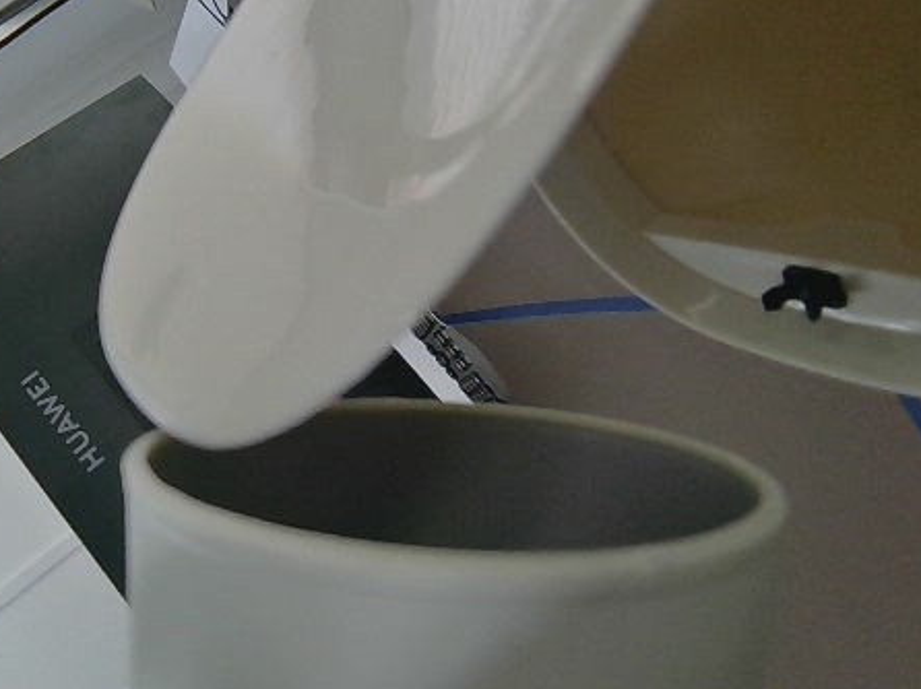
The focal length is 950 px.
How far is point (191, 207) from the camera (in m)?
0.150
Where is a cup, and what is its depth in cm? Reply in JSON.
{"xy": [426, 621], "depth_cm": 8.6}
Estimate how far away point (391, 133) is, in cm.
11.1
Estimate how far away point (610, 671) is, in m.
0.089
